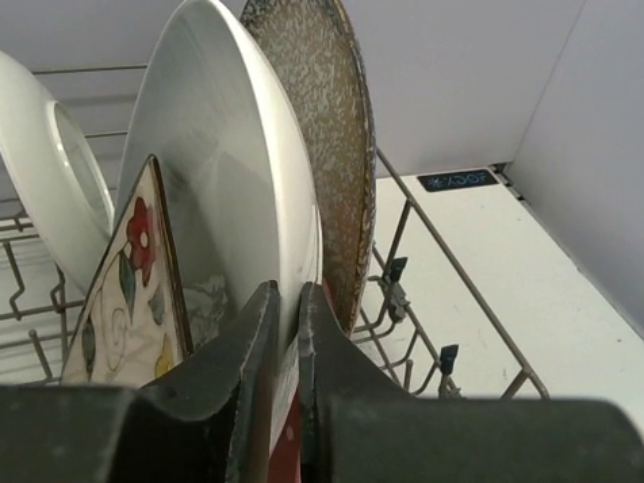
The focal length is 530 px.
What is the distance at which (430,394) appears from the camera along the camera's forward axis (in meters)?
0.077

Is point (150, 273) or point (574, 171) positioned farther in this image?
point (574, 171)

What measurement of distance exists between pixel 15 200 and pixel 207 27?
1.397 ft

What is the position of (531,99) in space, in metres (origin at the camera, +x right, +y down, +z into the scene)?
(0.267, -0.182, 0.678)

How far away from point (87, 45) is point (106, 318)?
275 millimetres

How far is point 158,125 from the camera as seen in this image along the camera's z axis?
0.256m

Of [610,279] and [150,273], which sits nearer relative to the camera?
[150,273]

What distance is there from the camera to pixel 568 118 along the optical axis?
0.647 m

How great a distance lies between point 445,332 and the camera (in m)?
0.506

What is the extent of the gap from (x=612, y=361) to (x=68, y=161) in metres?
0.504

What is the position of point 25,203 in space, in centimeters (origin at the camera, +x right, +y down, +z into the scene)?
(-17.5, -2.2, 30.6)

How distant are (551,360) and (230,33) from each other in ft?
1.477

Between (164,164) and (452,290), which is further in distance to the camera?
(452,290)

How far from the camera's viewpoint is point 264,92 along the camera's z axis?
14.5 centimetres

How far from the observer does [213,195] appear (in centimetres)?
23.9

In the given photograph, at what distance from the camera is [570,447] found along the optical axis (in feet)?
0.111

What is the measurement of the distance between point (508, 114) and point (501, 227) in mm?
156

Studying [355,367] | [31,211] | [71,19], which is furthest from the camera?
[71,19]

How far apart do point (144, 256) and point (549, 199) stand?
22.75 inches

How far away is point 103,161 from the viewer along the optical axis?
530 millimetres

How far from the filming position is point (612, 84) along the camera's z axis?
58.5 centimetres

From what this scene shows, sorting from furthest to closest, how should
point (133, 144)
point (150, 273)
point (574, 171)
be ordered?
point (574, 171) → point (133, 144) → point (150, 273)

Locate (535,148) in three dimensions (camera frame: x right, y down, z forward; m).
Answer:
(0.282, -0.124, 0.704)
